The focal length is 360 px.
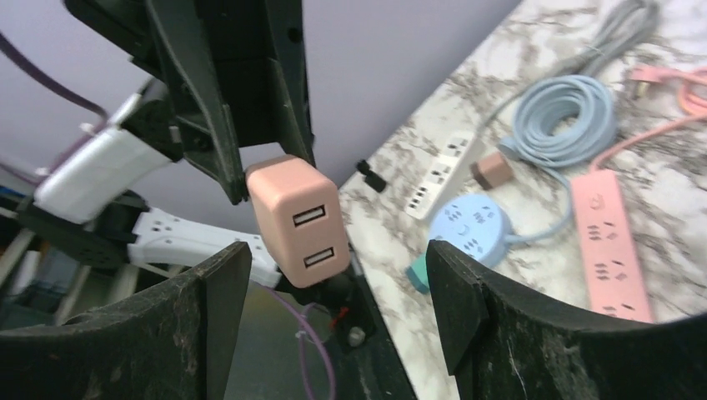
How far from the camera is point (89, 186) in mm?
369

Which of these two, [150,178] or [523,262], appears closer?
[523,262]

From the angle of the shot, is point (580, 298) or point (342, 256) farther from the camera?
point (580, 298)

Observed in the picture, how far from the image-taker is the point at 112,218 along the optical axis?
440mm

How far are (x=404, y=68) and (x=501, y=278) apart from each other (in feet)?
2.271

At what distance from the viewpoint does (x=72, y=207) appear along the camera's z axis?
1.266 feet

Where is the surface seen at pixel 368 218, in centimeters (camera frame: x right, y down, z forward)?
(2.2, 3.0, 67.5)

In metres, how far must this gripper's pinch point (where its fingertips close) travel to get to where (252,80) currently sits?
0.105

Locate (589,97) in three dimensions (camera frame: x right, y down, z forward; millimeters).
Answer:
(269, -121, 412)

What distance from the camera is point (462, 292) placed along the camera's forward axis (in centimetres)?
10.3

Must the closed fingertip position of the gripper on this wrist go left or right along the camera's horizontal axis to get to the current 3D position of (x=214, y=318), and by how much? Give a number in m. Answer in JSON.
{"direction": "left", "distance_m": 0.035}

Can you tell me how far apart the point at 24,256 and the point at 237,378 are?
2.001 m

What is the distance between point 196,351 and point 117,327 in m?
0.035

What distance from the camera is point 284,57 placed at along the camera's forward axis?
177mm

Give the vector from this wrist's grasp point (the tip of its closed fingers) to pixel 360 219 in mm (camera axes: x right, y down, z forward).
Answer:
(15, 14, 541)

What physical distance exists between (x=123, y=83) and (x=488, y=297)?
70.3 cm

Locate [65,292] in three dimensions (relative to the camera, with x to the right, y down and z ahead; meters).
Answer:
(-1.586, 0.493, 1.947)

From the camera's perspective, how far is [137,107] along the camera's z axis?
299 millimetres

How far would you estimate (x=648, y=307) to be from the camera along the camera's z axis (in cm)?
30.7

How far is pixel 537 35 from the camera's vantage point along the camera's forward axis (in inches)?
23.54

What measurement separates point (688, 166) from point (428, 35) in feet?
1.597

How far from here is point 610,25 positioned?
0.460 meters

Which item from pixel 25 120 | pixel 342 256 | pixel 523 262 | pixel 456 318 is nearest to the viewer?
pixel 456 318

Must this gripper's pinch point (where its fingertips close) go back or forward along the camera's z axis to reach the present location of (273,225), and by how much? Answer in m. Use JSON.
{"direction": "back", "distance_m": 0.021}

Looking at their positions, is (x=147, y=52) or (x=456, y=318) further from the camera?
(x=147, y=52)

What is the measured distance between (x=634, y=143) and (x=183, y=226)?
56.0 cm

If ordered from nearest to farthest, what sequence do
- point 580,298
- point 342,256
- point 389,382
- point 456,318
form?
point 456,318, point 342,256, point 580,298, point 389,382
